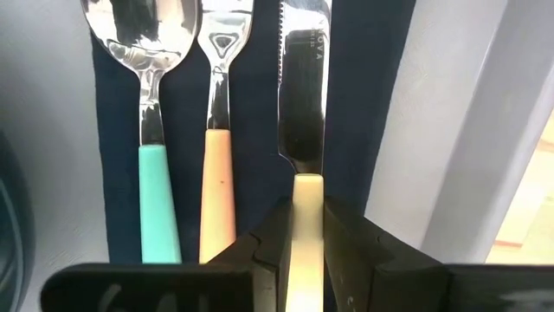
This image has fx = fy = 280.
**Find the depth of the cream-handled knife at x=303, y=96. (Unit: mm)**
105 mm

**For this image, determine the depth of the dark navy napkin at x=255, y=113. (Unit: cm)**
11.0 cm

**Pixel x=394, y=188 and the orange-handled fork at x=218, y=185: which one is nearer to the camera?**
The orange-handled fork at x=218, y=185

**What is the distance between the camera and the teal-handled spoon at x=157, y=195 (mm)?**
114 mm

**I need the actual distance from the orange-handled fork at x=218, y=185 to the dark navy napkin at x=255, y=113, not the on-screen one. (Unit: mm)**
32 mm

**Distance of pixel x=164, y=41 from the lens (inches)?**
4.0 in

